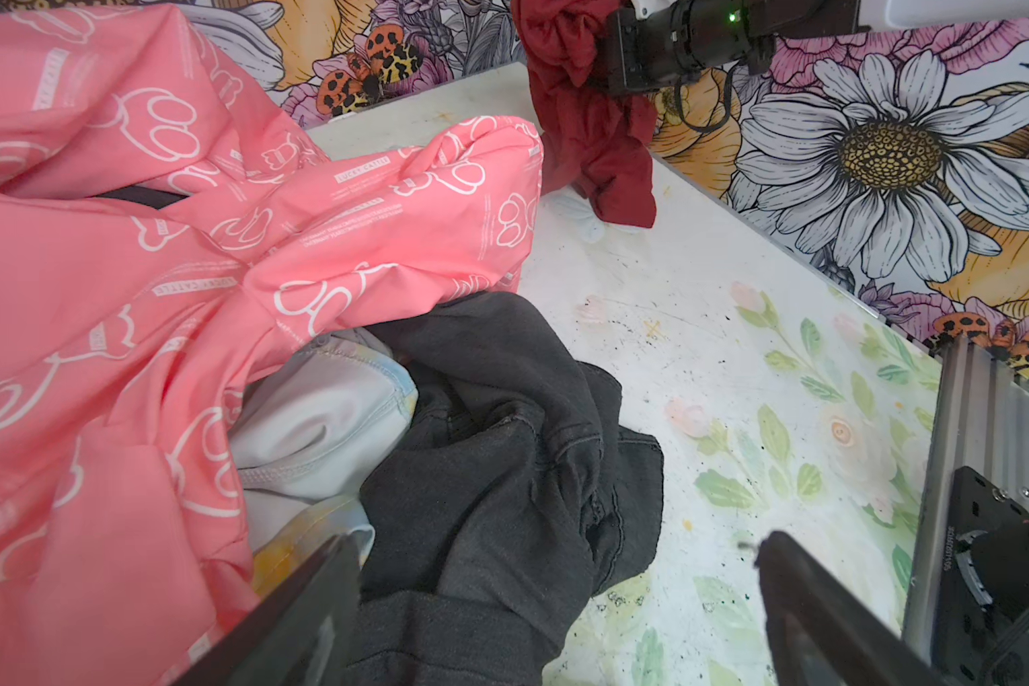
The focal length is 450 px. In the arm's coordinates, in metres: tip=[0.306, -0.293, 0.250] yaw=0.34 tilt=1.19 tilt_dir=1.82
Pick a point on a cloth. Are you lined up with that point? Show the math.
Cloth: pixel (512, 502)
Going straight down, the gripper lands at: (476, 658)
Gap right in the picture ≈ 0.013 m
Gap up in the picture ≈ 0.070 m
Picture right, in the arm's axes = (cos(yaw), sin(yaw)) = (cos(0.34), sin(0.34)) = (0.943, 0.333)
Picture up, in the arm's axes = (-sin(yaw), cos(yaw)) = (-0.333, 0.943)
Move = gap right × picture right + gap up × picture up = 0.013 × (0.943, 0.333) + 0.070 × (-0.333, 0.943) = (-0.011, 0.070) m
New position = tip + move = (0.306, -0.293) + (-0.011, 0.070) = (0.295, -0.223) m
Length of the move = √((-0.011)² + 0.070²) = 0.071 m
Lined up (within 0.02 m)? 0.071 ≥ 0.02, so no
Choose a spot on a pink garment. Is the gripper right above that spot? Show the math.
Pink garment: pixel (113, 314)
Going straight down, the gripper lands at: (476, 658)
Gap right in the picture ≈ -0.176 m
Gap up in the picture ≈ 0.103 m
Picture right, in the arm's axes = (cos(yaw), sin(yaw)) = (cos(0.34), sin(0.34)) = (0.943, 0.333)
Picture up, in the arm's axes = (-sin(yaw), cos(yaw)) = (-0.333, 0.943)
Move = gap right × picture right + gap up × picture up = -0.176 × (0.943, 0.333) + 0.103 × (-0.333, 0.943) = (-0.200, 0.039) m
New position = tip + move = (0.306, -0.293) + (-0.200, 0.039) = (0.106, -0.254) m
Length of the move = √((-0.200)² + 0.039²) = 0.204 m
Lined up (within 0.02 m)? 0.204 ≥ 0.02, so no
